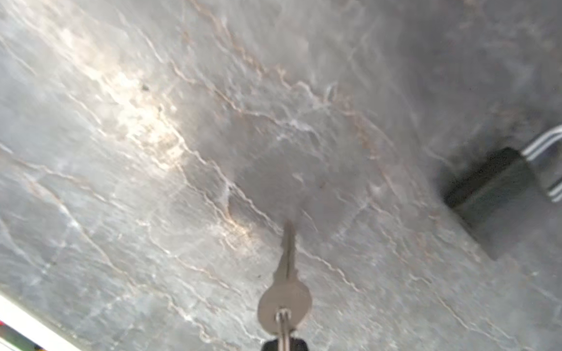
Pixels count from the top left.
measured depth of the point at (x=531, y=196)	114 mm
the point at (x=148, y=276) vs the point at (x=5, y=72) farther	the point at (x=148, y=276)
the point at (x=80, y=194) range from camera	111 mm
